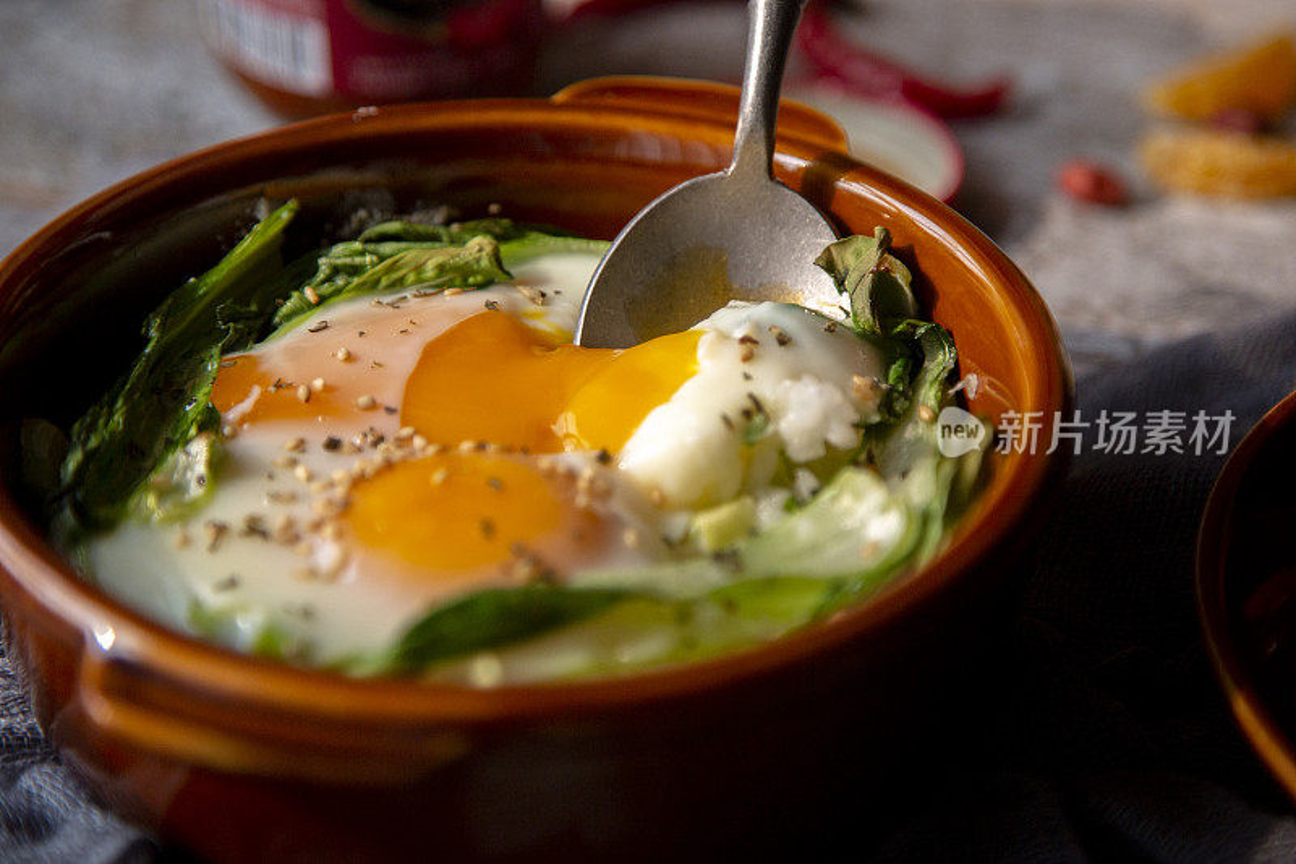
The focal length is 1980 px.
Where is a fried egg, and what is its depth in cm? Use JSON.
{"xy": [477, 454], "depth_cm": 25.8}
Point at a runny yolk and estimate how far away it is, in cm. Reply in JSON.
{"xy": [540, 386], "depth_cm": 27.7}
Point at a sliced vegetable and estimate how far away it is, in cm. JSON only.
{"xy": [169, 380], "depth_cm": 28.4}
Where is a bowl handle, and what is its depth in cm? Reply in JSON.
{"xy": [700, 106], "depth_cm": 31.8}
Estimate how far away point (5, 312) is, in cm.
26.2
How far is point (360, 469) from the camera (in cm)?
25.7
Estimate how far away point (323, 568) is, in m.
0.245
